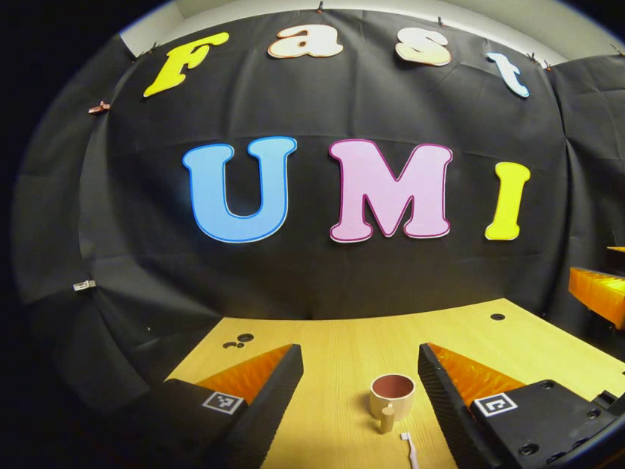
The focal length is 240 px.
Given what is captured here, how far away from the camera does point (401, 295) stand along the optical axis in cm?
68.4

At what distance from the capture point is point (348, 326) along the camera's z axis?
2.261 feet

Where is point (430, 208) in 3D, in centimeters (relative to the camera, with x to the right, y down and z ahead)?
(32.8, -8.8, 60.9)

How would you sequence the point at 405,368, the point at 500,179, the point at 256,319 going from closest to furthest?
the point at 405,368
the point at 500,179
the point at 256,319

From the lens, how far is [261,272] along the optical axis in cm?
68.4

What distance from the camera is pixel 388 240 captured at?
25.53 inches

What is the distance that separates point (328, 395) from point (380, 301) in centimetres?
38.5

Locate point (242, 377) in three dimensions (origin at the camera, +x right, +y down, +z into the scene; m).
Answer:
(-0.041, 0.082, 0.100)

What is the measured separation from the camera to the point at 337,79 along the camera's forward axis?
21.06 inches

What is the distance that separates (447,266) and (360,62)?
2.515ft

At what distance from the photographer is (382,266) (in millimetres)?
664

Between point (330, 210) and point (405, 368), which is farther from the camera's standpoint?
point (330, 210)

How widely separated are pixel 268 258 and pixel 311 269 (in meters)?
0.129

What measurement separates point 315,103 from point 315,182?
0.818 ft

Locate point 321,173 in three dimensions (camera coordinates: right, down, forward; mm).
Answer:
(20, -183, 611)

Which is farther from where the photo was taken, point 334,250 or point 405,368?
point 334,250

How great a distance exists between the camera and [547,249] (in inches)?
23.16

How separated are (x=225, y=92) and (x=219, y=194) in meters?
0.347

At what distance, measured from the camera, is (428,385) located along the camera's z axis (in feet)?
0.328

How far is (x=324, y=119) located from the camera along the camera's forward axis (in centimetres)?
56.9

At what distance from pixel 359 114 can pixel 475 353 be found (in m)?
0.793

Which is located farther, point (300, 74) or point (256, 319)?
point (256, 319)

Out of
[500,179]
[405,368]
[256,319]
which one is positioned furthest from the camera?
[256,319]
